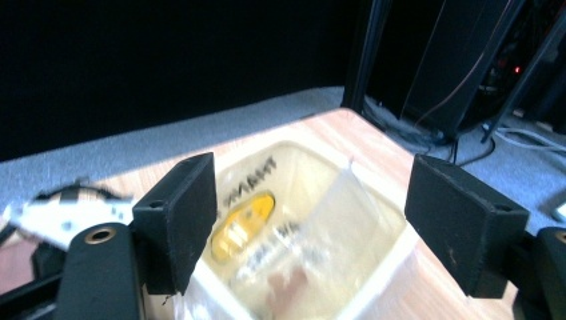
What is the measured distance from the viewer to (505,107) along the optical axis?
48.82 inches

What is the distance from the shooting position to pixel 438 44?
1251 mm

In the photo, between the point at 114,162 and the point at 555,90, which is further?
the point at 555,90

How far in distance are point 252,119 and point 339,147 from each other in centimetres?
111.5

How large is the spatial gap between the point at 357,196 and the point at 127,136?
1.48m

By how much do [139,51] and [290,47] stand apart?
65.9 cm

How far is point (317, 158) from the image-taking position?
28.4 cm

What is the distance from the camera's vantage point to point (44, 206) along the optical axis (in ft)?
0.67

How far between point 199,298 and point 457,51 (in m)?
1.40

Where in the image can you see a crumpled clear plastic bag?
(321, 226)

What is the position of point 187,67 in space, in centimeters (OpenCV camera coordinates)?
(-40.3, -39.3, 122.9)

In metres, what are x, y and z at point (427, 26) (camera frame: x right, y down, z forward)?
(0.610, -0.562, 1.209)

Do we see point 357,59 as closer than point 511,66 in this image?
Yes

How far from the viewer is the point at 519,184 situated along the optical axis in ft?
4.42

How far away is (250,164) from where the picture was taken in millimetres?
279

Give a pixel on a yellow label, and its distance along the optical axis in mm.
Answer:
[243, 223], 308 mm

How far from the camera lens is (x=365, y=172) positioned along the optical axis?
25.6 centimetres

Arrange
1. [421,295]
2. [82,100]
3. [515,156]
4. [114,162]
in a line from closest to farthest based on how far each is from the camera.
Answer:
[421,295] < [82,100] < [114,162] < [515,156]

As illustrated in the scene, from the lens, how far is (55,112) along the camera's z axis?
1116mm
